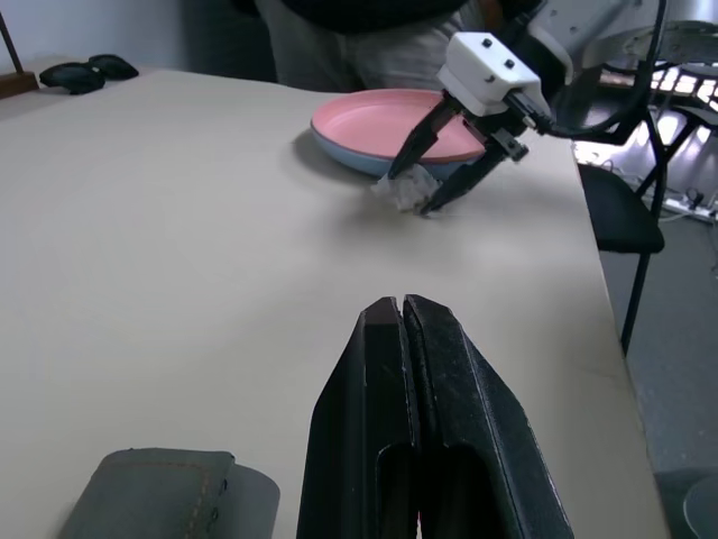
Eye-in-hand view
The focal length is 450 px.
Hey, can you tell me if the white tissue is wider than 6 centimeters?

No.

Hey, how would you shift the light blue plate at pixel (373, 165) so it ends up where the white tissue at pixel (412, 188) is? Use the camera's left/right, up/down and forward/back.

Right by 3.0 centimeters / down by 2.6 centimeters / back by 3.3 centimeters.

